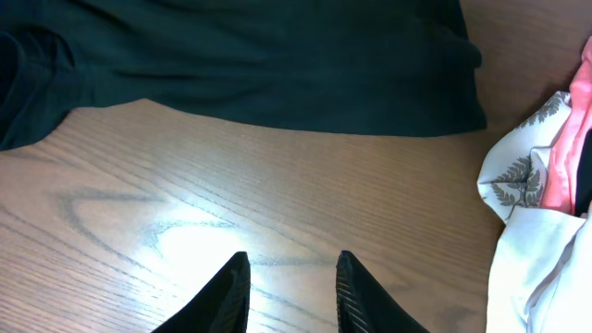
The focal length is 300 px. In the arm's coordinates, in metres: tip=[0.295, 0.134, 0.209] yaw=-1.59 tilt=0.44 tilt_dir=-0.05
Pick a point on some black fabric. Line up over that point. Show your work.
Black fabric: pixel (585, 166)
Where the gripper would land: (291, 200)
Error right in the image ≈ 0.279 m
Error up in the image ≈ 0.037 m
Image right, in the arm's axes = (cos(yaw), sin(yaw)) = (cos(-1.59), sin(-1.59)) = (-0.019, -1.000)
Image up, in the arm's axes = (-sin(yaw), cos(yaw)) = (1.000, -0.019)
Move = error right · image right + error up · image up = 0.279 · (-0.019, -1.000) + 0.037 · (1.000, -0.019) = (0.032, -0.280) m
Target = tip + move = (0.295, 0.134) + (0.032, -0.280) = (0.327, -0.146) m
Distance to move = √(0.032² + (-0.280)²) = 0.282 m
Lined up before the move (within 0.02 m)? 0.282 ≥ 0.02, so no
